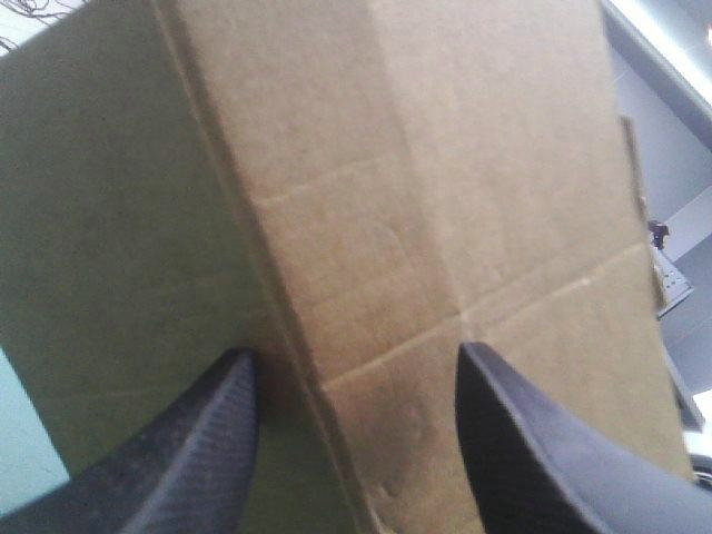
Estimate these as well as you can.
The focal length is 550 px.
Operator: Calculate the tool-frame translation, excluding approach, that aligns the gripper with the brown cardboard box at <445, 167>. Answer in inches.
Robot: 0.9 right; 1.5 up
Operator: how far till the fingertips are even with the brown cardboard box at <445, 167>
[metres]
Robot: 0.038
